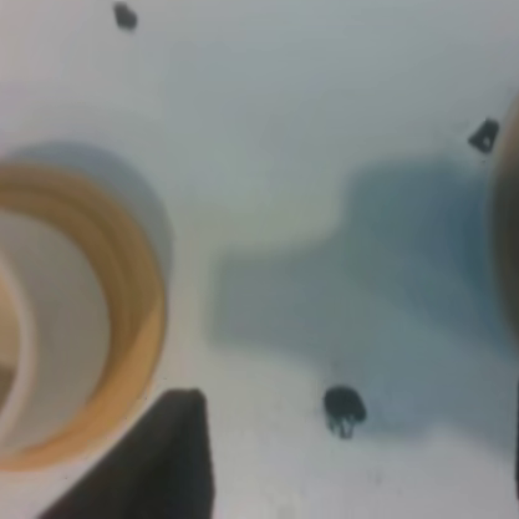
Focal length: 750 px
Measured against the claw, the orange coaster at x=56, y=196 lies left.
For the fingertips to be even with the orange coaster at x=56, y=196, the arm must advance 0.066 m.
